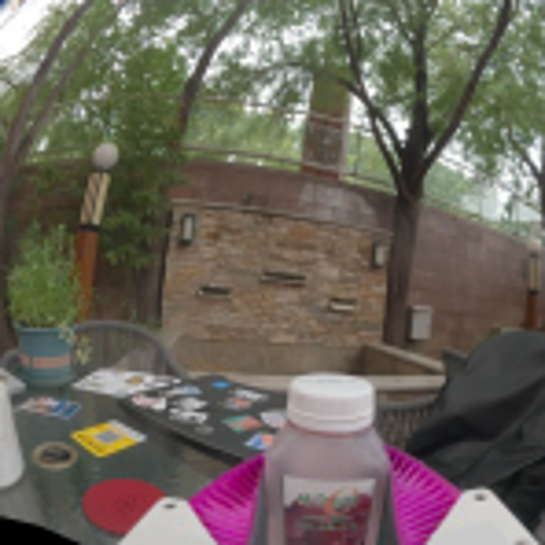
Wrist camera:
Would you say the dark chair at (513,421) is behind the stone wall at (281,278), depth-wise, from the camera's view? No.
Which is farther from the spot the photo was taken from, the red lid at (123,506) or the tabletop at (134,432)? The tabletop.
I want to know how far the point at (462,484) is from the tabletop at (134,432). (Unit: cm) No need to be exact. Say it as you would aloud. Forty-six centimetres.
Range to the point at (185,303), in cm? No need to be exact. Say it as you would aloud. Three hundred fourteen centimetres.
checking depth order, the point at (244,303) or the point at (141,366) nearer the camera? The point at (141,366).
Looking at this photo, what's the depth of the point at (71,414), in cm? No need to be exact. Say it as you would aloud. Thirty-nine centimetres.
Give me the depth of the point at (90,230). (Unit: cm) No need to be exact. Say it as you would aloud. Two hundred thirty-three centimetres.
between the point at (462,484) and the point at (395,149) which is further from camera The point at (395,149).
